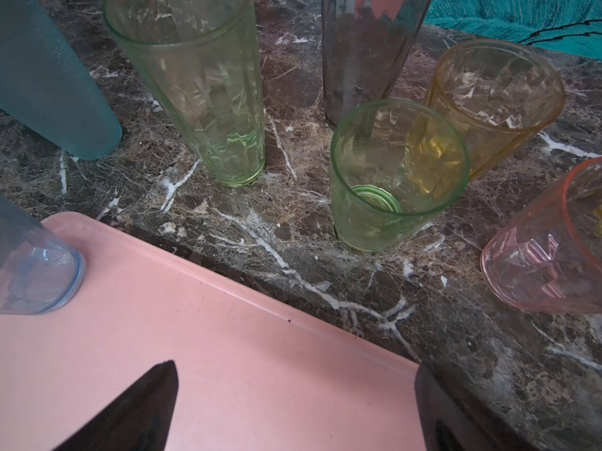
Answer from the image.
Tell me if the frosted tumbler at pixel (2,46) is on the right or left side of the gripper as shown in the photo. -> left
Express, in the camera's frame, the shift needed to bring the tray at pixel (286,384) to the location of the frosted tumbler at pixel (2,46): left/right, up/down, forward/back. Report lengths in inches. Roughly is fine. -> left 8 inches, up 9 inches and back 1 inch
